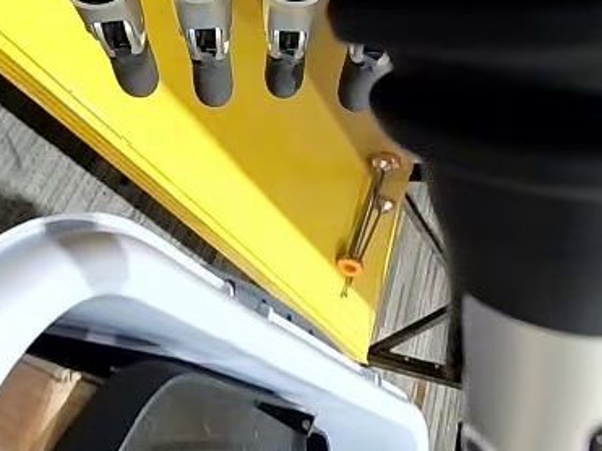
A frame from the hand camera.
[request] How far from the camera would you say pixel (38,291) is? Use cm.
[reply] 14.1 centimeters
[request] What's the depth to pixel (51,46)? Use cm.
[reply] 41.8 centimeters
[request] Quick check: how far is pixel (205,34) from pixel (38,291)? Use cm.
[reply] 9.3 centimeters
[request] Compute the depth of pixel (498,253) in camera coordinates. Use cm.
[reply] 6.4 centimeters
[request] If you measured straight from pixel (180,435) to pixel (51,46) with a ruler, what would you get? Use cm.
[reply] 34.5 centimeters
